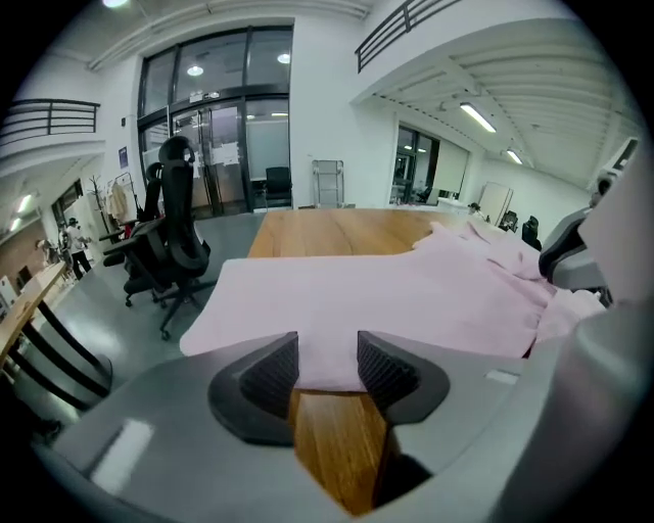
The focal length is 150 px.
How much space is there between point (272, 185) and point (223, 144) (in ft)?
4.631

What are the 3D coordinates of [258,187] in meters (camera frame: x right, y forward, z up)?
(-1.476, 3.062, 1.569)

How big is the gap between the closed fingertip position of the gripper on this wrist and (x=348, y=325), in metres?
0.021

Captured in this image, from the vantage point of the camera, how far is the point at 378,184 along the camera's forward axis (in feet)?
11.140

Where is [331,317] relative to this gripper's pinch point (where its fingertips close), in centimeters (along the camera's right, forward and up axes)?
(-0.2, 2.3, 0.1)

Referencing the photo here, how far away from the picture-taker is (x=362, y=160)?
3020mm

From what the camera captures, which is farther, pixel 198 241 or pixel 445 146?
pixel 445 146

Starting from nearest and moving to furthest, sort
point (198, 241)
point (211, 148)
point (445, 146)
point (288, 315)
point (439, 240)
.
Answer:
point (288, 315) < point (439, 240) < point (198, 241) < point (211, 148) < point (445, 146)

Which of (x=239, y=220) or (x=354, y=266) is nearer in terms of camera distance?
(x=354, y=266)

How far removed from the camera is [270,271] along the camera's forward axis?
18.8 cm

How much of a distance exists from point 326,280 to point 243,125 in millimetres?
3843

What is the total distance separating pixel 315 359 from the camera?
0.102 meters

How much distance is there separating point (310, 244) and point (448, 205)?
4446mm

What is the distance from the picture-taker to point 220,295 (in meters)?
0.151

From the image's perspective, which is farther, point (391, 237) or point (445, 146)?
point (445, 146)

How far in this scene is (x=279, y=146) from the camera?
2.754 m

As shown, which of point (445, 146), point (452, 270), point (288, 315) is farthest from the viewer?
point (445, 146)

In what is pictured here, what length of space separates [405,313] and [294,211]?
402 millimetres

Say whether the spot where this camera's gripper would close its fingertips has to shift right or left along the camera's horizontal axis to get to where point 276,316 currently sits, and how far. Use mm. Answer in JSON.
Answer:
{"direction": "left", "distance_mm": 53}

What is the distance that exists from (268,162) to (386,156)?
268.6cm

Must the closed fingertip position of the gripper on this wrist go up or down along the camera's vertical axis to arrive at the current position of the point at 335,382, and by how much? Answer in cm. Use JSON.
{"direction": "down", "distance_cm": 3.2}

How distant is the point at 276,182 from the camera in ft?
9.568

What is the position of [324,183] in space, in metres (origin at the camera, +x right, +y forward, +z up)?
(-0.016, 3.010, 1.565)

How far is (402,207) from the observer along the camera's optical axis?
12.019ft

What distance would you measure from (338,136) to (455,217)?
315.2 cm

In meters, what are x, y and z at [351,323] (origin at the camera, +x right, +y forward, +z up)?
(0.023, 0.128, -0.057)

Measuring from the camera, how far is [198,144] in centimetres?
220.2
